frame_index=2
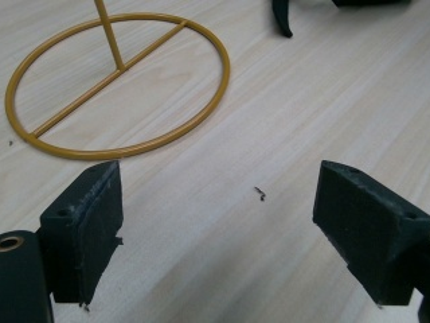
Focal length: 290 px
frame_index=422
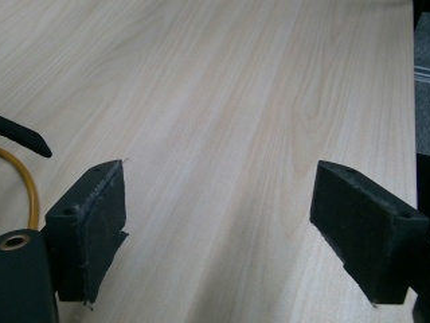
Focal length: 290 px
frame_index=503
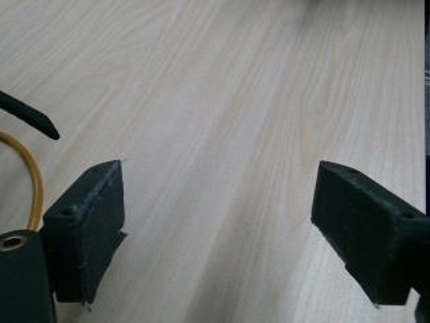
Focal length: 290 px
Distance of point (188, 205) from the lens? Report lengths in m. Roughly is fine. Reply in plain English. Somewhere near 0.17 metres.
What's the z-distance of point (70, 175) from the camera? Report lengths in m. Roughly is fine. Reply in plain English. Maybe 0.18 metres.
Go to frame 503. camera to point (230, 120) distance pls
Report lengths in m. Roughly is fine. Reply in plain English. Close to 0.21 metres.
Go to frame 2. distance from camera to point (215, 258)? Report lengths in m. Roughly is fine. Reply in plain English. Roughly 0.13 metres from the viewpoint.
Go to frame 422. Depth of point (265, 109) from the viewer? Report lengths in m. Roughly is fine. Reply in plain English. Point (265, 109) sits about 0.23 metres away.
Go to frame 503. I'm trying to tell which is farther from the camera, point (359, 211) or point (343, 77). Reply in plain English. My answer is point (343, 77).
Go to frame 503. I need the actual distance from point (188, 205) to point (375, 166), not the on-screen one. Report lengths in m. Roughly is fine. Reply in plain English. The distance is about 0.12 metres.
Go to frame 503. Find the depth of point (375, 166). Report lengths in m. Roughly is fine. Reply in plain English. 0.19 metres from the camera.
